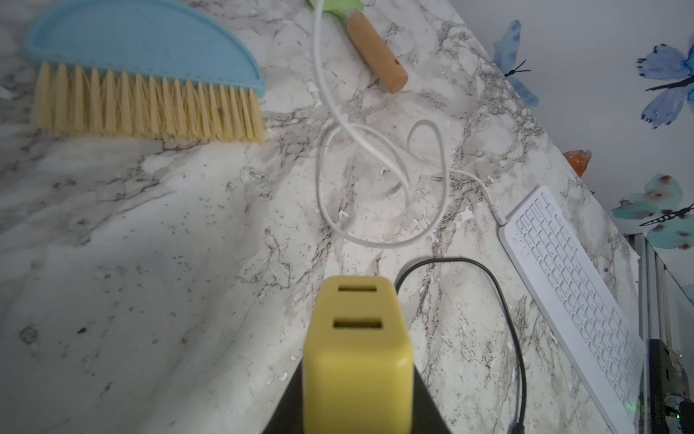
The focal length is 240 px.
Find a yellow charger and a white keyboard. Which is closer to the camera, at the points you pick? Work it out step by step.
Yellow charger: pixel (358, 366), depth ≈ 5.5 cm
White keyboard: pixel (603, 345), depth ≈ 29.2 cm
Comparison: 5.5 < 29.2
Closer: yellow charger
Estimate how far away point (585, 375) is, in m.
0.260
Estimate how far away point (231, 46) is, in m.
0.188
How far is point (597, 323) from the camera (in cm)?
30.0
